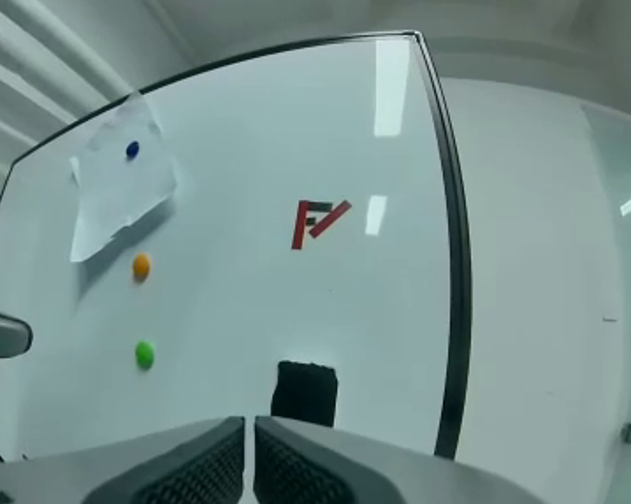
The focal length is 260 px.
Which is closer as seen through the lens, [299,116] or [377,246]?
[377,246]

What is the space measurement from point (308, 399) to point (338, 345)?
5.9cm

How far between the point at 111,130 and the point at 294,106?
0.365 m

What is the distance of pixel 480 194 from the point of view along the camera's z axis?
104.1cm

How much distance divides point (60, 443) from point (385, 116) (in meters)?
0.692

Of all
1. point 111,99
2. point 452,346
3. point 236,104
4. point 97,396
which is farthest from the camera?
point 111,99

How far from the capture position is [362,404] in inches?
8.88

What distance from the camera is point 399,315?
24.8 centimetres

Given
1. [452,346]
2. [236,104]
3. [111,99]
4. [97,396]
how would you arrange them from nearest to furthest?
1. [452,346]
2. [97,396]
3. [236,104]
4. [111,99]

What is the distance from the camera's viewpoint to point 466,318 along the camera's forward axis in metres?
0.237

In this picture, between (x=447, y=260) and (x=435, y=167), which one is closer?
(x=447, y=260)

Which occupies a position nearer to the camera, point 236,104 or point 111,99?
point 236,104

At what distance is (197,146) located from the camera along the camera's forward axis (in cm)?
35.5

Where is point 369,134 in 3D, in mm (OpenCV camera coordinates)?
(68, -139, 314)

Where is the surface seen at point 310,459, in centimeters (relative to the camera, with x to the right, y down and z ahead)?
(0.1, 5.7, 6.2)

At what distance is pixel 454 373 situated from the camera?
22.4 cm

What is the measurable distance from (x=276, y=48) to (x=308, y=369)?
0.483 metres

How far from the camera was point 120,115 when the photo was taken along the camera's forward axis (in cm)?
40.1

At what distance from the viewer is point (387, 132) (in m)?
0.311

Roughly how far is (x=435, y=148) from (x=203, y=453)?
1.111 ft

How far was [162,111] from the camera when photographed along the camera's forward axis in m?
0.401

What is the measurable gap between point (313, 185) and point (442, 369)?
22.8cm

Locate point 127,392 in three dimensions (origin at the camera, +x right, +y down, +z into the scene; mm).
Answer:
(-235, 181, 254)
